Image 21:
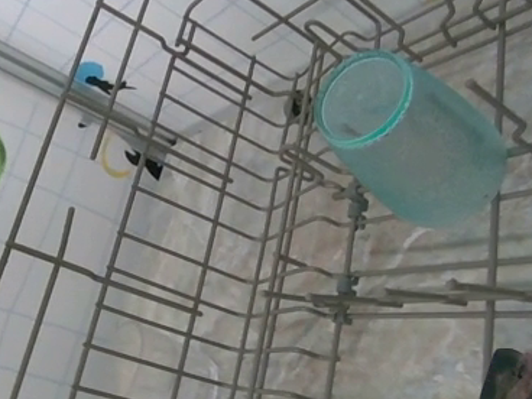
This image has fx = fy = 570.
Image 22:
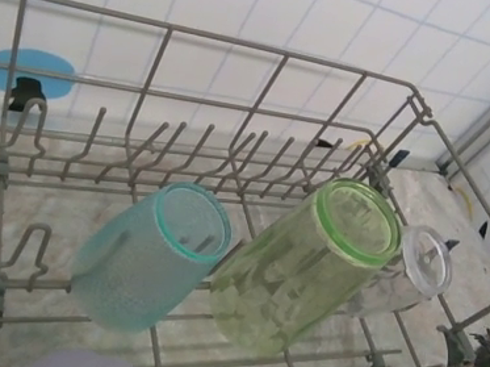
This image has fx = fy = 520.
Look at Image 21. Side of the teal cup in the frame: right.
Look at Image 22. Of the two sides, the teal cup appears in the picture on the left.
